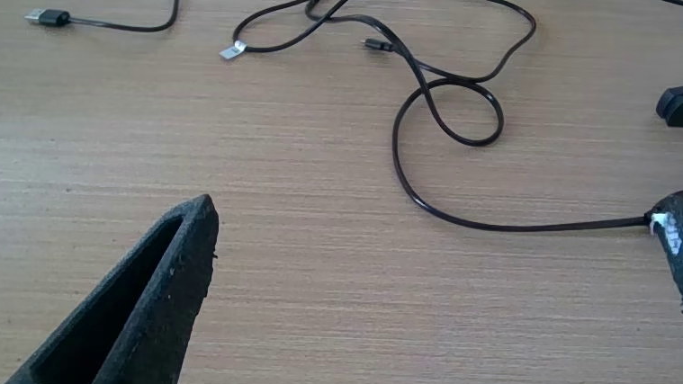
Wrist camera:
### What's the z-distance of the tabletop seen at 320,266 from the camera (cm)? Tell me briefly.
About 31 centimetres.

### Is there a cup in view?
No

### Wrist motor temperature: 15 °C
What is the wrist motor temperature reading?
15 °C

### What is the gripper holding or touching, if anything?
The gripper does not appear to be holding anything.

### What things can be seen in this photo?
Black cables, a wooden surface, dark gripper fingers, a small black object

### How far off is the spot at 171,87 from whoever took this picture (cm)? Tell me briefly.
Roughly 40 centimetres from the viewpoint.

